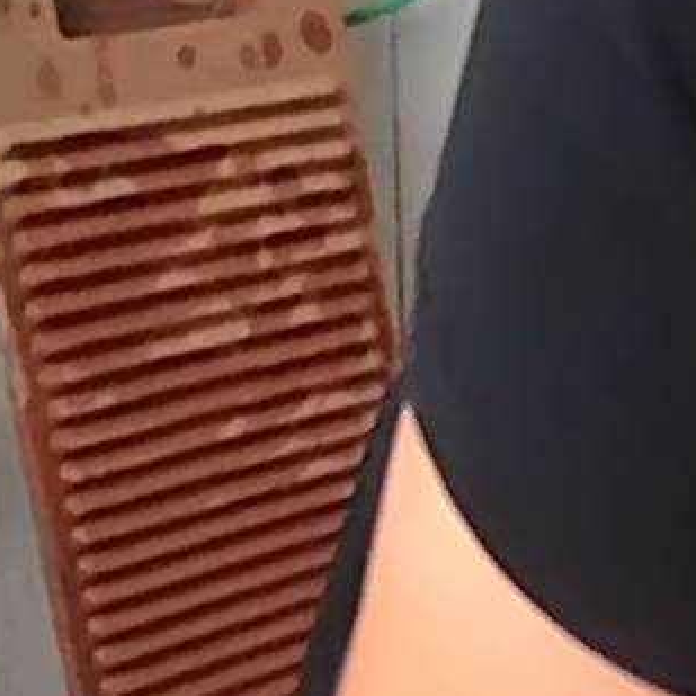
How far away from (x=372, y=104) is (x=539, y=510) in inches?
23.17

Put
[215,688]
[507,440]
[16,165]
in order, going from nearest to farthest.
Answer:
[507,440] → [16,165] → [215,688]

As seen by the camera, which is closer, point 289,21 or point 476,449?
point 476,449

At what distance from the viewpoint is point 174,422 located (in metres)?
0.778

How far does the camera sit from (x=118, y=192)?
755 mm

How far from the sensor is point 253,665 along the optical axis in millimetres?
817

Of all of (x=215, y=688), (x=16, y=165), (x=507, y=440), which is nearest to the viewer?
(x=507, y=440)

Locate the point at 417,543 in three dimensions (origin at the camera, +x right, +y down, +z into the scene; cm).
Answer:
(1.2, 3.5, 28.4)

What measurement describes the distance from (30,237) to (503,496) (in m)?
0.514

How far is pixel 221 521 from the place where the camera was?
2.623ft

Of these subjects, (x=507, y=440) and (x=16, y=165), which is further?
(x=16, y=165)

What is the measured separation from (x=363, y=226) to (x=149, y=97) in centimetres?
12.8

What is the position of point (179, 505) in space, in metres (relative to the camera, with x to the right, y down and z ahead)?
(-0.083, 0.078, 0.788)

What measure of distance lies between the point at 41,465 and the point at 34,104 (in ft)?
0.554

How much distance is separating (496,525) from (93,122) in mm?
535

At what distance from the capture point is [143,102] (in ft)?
2.506

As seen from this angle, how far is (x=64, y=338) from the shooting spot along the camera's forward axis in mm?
750

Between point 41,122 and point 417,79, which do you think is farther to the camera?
point 417,79

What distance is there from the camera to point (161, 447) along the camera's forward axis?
2.551 ft

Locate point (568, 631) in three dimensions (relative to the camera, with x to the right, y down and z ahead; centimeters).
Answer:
(3.5, 4.5, 25.1)

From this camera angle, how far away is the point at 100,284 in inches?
29.76

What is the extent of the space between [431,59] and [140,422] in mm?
243

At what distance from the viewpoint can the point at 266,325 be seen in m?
0.795
